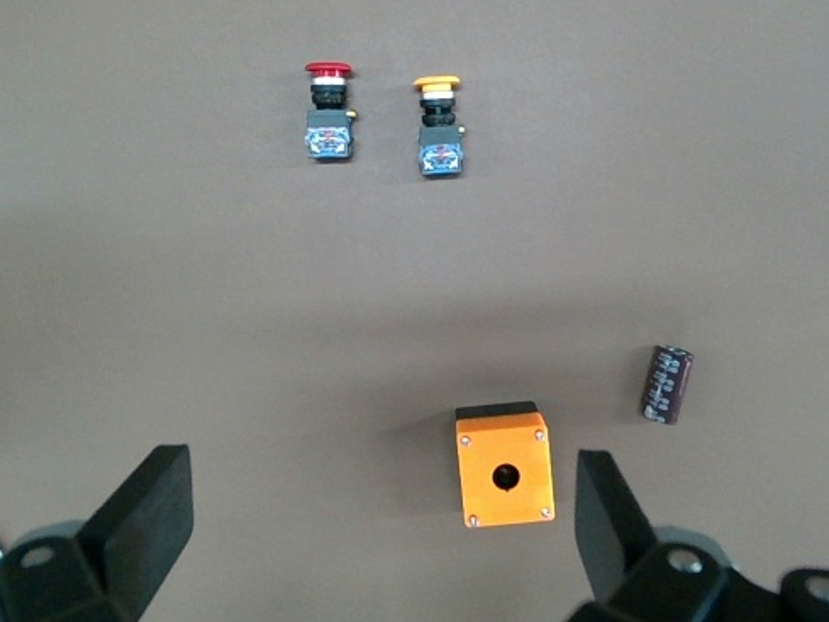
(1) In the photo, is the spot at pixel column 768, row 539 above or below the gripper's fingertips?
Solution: The spot at pixel column 768, row 539 appears below the gripper's fingertips in the photo.
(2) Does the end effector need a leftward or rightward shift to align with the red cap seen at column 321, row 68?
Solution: Left!
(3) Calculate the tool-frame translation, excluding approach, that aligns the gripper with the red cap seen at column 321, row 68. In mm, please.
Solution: The gripper should go 77 mm to the left and 146 mm up.
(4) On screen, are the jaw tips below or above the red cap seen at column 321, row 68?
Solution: In the image, the jaw tips are below the red cap seen at column 321, row 68.
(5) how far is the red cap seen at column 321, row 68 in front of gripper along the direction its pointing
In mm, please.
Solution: It's 392 mm.
